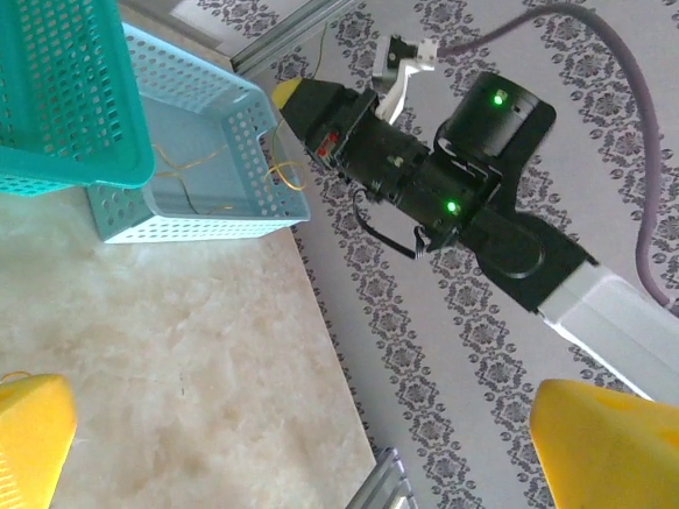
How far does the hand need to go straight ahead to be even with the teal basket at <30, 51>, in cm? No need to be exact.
37cm
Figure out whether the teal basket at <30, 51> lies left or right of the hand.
left
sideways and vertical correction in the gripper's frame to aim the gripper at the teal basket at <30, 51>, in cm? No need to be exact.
25cm to the left / 4cm up
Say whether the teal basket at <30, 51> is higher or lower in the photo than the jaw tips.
higher
